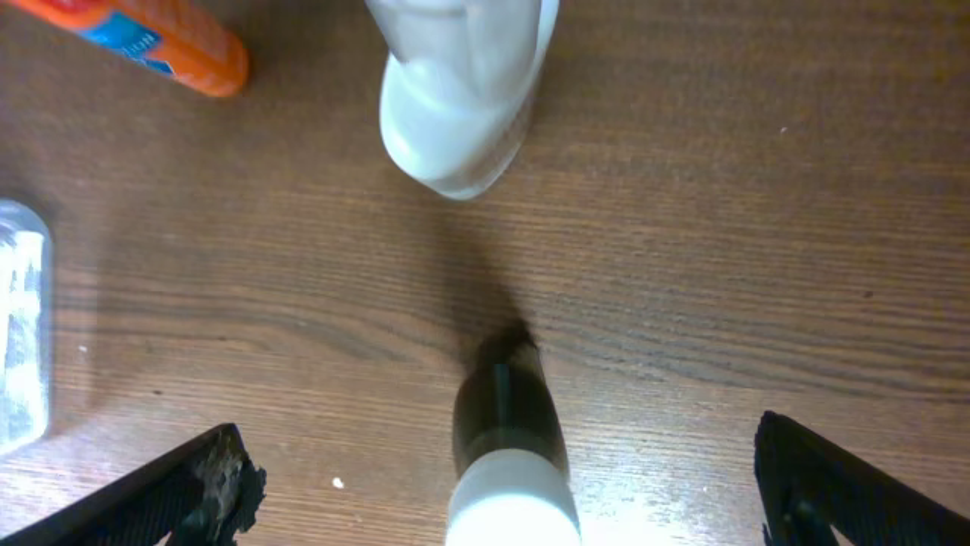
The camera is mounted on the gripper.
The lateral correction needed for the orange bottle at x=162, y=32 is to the left.
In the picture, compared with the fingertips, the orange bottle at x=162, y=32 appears higher.
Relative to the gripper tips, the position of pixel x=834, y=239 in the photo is higher.
